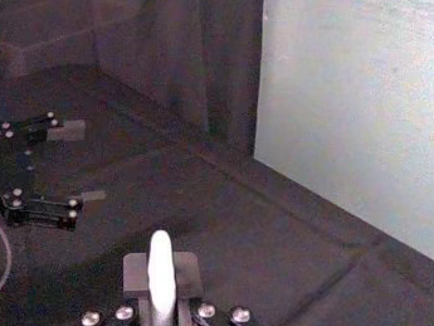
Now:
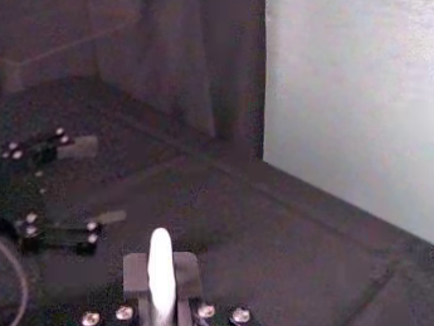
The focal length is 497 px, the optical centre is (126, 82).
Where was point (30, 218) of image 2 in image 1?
[17, 192]
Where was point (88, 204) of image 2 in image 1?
[74, 184]
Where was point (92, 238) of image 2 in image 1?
[72, 214]
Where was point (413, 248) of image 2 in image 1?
[377, 242]
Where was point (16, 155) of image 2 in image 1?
[8, 134]
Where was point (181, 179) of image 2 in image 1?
[167, 167]
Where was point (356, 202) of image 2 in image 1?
[341, 200]
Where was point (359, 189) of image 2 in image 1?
[344, 188]
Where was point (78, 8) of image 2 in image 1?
out of view
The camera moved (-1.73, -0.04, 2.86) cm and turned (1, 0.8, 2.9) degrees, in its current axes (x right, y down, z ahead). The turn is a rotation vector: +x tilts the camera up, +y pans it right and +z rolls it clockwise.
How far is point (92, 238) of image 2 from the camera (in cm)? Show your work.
In image 1: (72, 214)
Lens distortion: small
Without the rotation = (72, 214) rotated by (-1, -0.8, -2.9) degrees = (72, 226)
Disparity in x = 72 - 92 = -20 px
Pixels from centre = 72 - 126 = -54 px
Depth = (focal length × move right - pixels from centre × move ahead) / disparity = (497 × (-1.73) - (-54) × 2.86) / (-20) = (-859.81 - (-154.44)) / (-20) = -705.37 / (-20) = 35.3 cm
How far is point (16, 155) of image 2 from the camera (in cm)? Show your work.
In image 1: (8, 134)
Lens distortion: small
Without the rotation = (8, 134) rotated by (-1, -0.8, -2.9) degrees = (3, 149)
Disparity in x = 3 - 16 = -13 px
Pixels from centre = 3 - 126 = -123 px
Depth = (focal length × move right - pixels from centre × move ahead) / disparity = (497 × (-1.73) - (-123) × 2.86) / (-13) = (-859.81 - (-351.78)) / (-13) = -508.03 / (-13) = 39.1 cm
